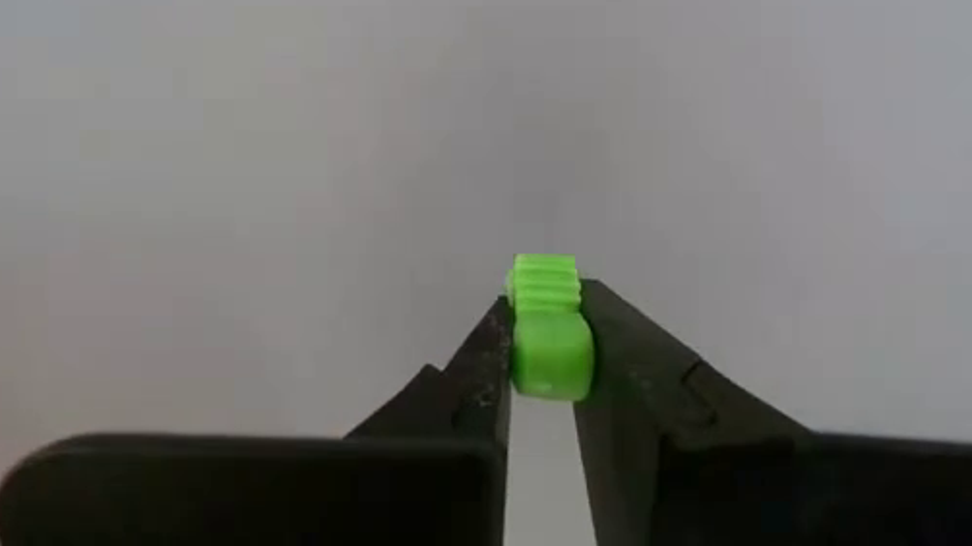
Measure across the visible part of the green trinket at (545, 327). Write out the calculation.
Physical size ≈ 1.0 cm
Edge pixels: (513, 330), (586, 324)
Size in pixels = √((586 - 513)² + (330 - 324)²) = 73 px
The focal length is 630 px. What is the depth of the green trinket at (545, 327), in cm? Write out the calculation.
Depth = focal length · physical size / size in pixels = 630 · 1.0 / 73 = 8.6 cm
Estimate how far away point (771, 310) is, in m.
0.15
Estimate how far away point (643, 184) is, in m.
0.14
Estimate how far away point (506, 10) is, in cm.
13.1
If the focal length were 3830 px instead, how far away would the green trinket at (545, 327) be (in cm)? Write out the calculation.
Depth = focal length · physical size / size in pixels = 3830 · 1.0 / 73 = 52.5 cm
